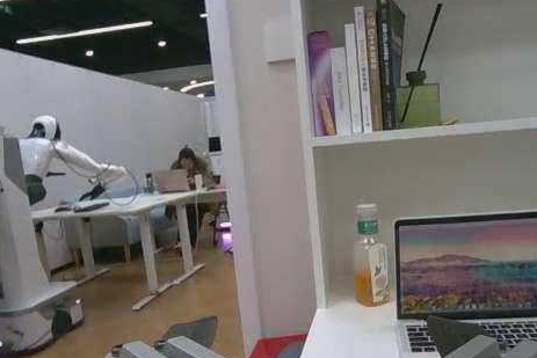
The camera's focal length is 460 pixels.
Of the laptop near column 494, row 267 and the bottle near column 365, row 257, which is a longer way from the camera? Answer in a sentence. I think the bottle.
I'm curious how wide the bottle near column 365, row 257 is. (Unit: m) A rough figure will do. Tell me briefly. 0.07 m, roughly.
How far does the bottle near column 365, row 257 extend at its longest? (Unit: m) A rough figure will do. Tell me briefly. around 0.21 m
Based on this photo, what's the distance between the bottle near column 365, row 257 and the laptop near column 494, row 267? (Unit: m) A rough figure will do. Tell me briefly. Roughly 0.25 m in a straight line.
